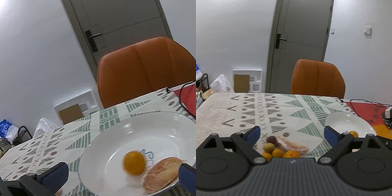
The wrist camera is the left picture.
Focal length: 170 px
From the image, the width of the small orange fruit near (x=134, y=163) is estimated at 3.6cm.
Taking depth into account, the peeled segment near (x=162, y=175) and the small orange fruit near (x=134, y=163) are 4.9cm apart.
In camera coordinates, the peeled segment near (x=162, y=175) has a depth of 21.5cm.
